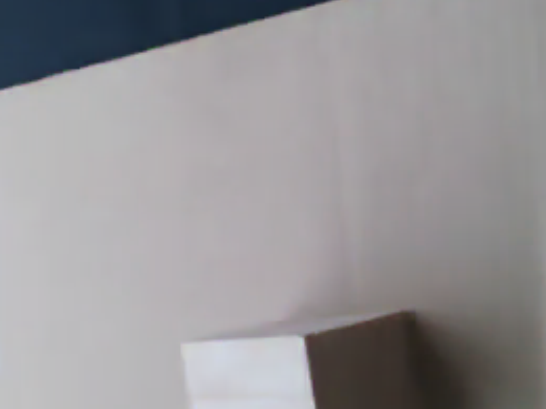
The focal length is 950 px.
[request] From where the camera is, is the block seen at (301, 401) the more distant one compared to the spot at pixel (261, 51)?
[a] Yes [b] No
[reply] b
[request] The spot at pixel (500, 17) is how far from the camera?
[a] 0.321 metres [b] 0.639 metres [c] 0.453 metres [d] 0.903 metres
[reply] a
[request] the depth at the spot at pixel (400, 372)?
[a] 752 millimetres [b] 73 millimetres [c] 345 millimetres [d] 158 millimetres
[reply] c
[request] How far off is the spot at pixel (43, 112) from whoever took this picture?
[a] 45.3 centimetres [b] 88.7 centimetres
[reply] a
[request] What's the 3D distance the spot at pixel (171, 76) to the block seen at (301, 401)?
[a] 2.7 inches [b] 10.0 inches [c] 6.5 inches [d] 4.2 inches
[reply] c
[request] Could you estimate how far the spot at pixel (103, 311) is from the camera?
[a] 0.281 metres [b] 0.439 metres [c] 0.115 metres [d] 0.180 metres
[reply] b
